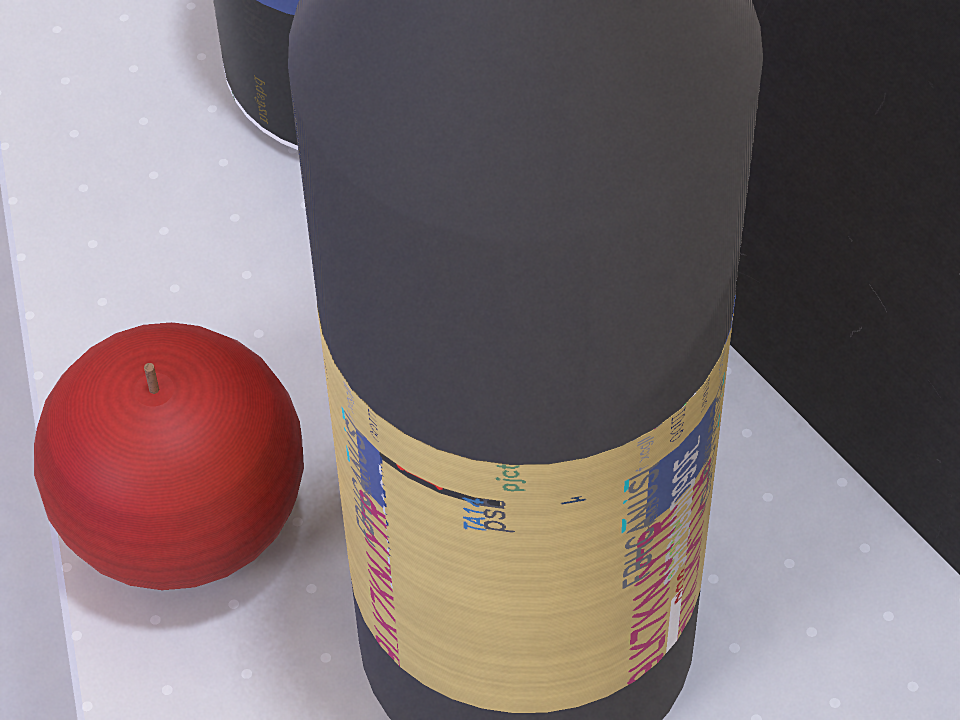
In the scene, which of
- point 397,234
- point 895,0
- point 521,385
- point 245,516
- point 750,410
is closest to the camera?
point 397,234

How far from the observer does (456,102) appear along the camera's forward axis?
43.7 centimetres

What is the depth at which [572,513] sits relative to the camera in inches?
20.88

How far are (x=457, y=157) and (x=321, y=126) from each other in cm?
3.0

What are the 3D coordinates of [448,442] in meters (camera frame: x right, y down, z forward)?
(-0.006, 0.017, 0.511)

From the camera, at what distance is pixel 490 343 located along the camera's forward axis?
1.563 ft

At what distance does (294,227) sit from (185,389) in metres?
0.12

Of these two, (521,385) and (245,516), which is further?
(245,516)

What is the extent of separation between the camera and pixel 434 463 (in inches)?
20.46

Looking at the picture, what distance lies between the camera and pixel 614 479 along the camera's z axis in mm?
524

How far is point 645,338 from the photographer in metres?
0.48

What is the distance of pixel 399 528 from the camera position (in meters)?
0.55

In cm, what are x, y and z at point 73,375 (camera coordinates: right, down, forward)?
(-10.3, 0.4, 64.4)

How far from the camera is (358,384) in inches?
20.38

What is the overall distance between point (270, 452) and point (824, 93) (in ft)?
0.54

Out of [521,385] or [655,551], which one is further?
[655,551]

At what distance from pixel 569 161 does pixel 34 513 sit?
108.4 centimetres

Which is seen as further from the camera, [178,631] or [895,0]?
[178,631]

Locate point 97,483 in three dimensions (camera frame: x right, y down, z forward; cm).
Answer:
(-9.4, 3.0, 62.8)

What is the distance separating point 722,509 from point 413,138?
26.4 cm

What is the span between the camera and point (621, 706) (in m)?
0.62

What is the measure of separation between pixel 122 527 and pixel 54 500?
0.86 inches

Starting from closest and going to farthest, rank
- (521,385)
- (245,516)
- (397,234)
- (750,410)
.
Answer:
(397,234) → (521,385) → (245,516) → (750,410)
